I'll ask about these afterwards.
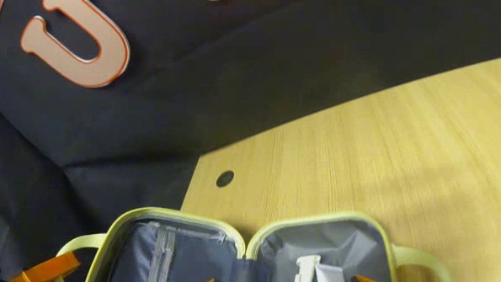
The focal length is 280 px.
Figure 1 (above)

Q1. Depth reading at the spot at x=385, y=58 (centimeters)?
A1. 47.5 cm.

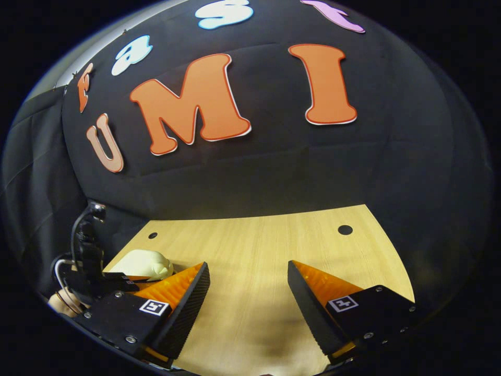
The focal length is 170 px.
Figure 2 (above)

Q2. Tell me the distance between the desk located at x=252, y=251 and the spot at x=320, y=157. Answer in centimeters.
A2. 40.1 cm.

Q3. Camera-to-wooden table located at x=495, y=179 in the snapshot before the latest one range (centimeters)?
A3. 29.4 cm.

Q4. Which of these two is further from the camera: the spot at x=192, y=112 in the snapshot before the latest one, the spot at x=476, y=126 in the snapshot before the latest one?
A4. The spot at x=192, y=112 in the snapshot before the latest one.

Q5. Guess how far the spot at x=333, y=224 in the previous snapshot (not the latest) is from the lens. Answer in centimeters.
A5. 35.1 cm.

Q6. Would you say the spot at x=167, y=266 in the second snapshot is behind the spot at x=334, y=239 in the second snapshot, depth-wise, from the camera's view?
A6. No.

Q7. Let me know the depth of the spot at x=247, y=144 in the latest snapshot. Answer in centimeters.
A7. 47.5 cm.

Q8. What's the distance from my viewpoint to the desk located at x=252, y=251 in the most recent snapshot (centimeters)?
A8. 51.6 cm.

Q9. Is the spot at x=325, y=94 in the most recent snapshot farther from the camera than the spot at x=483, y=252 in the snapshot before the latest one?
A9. Yes.

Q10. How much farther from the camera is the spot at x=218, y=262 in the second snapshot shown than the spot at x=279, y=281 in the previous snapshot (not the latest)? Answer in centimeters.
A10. 12.9 cm.

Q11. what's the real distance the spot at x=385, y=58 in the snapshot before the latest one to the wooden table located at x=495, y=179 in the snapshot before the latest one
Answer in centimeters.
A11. 33.4 cm.

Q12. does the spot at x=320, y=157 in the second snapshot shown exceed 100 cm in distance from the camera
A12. No.

